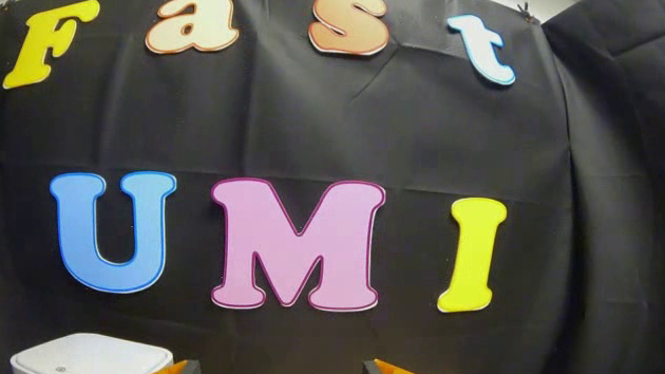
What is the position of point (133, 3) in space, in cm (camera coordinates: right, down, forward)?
(-58.0, -69.0, 77.5)

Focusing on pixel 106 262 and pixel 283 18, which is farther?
pixel 283 18

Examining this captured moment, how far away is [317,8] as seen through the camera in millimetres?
883

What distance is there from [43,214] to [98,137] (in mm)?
313

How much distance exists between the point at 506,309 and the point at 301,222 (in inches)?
28.08

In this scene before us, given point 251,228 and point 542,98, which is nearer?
point 251,228

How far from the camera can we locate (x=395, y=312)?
841mm

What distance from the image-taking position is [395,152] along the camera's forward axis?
2.854ft

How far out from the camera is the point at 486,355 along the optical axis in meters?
0.873

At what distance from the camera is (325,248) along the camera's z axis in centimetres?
82.5

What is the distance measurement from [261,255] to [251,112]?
1.352ft

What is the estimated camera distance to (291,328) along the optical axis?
802mm

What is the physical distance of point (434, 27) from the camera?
0.932m

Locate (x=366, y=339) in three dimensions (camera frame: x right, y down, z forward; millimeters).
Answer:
(109, 464, 826)

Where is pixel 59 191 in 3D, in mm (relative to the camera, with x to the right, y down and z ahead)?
(-747, -6, 706)

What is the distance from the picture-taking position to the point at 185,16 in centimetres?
79.5

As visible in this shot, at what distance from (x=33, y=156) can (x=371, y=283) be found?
1067 mm

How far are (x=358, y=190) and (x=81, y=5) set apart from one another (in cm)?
115.5

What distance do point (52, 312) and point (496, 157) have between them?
1.446 meters

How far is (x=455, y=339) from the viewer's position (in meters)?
0.861
